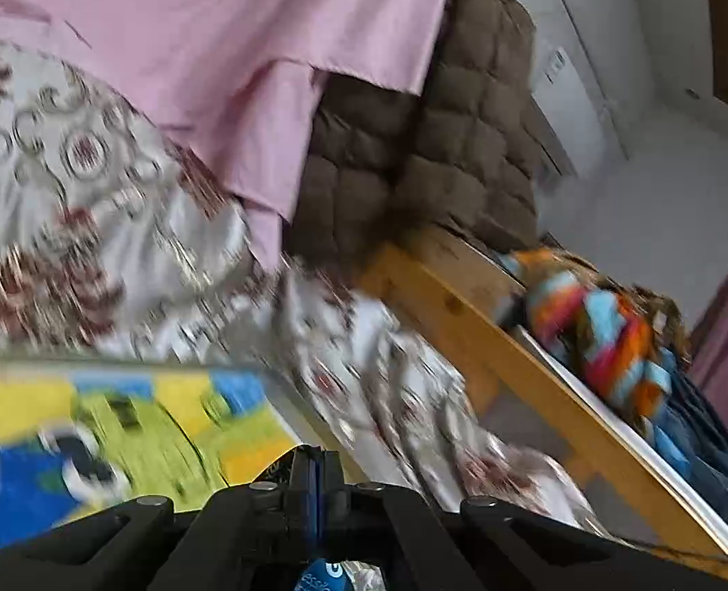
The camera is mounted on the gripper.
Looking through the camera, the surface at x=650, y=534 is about 54cm away.
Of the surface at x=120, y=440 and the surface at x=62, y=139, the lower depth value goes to the surface at x=120, y=440.
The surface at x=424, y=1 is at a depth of 76cm.
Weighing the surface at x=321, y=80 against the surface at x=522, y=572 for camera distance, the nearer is the surface at x=522, y=572.
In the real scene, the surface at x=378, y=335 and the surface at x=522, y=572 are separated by 63cm, point to point.
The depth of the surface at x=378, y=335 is 69cm.
